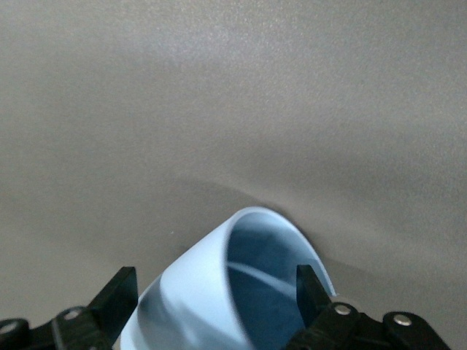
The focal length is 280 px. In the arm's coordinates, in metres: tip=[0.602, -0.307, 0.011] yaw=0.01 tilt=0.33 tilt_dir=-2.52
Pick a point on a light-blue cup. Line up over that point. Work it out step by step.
Light-blue cup: at (197, 292)
Going straight down, the gripper lands at: (223, 274)
Offset right in the image ≈ 0.006 m, ignoring height (the point only appears left of the landing spot because of the viewpoint)
Offset up in the image ≈ 0.028 m, ignoring height (the point only appears below the landing spot because of the viewpoint)
Image right, in the arm's axes = (cos(yaw), sin(yaw)) = (cos(0.01), sin(0.01)) = (1.000, 0.010)
Image up, in the arm's axes = (-sin(yaw), cos(yaw)) = (-0.010, 1.000)
Move = offset right × image right + offset up × image up = 0.006 × (1.000, 0.010) + 0.028 × (-0.010, 1.000) = (0.006, 0.028) m
Goal = tip + move = (0.602, -0.307) + (0.006, 0.028) = (0.608, -0.279) m
Distance to move = √(0.006² + 0.028²) = 0.029 m
Lined up already (within 0.02 m)? 0.029 ≥ 0.02, so no
